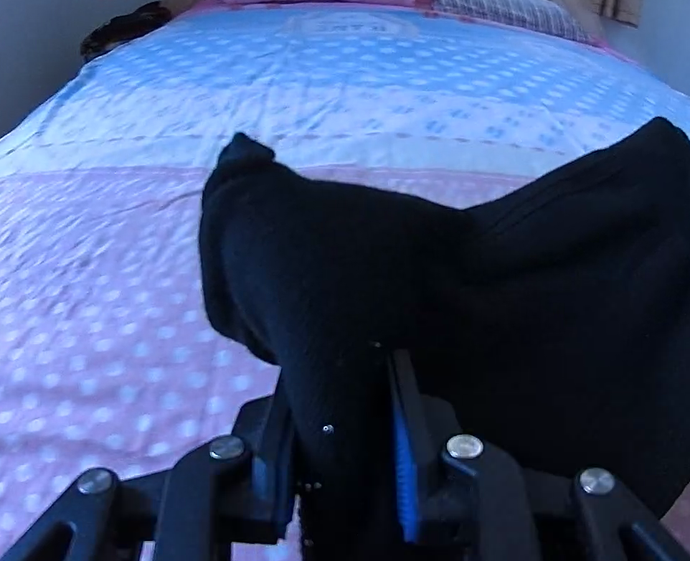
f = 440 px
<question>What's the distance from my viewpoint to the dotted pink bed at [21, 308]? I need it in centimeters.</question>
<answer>Approximately 23.7 centimeters.</answer>
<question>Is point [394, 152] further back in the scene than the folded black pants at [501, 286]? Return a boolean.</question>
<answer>True</answer>
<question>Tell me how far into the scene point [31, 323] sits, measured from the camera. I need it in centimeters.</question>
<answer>It's about 22.9 centimeters away.</answer>
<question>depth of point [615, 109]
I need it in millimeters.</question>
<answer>Approximately 635 millimeters.</answer>
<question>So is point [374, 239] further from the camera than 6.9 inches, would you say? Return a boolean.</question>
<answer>False</answer>
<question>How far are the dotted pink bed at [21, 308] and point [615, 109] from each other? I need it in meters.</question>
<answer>Roughly 0.872 meters.</answer>
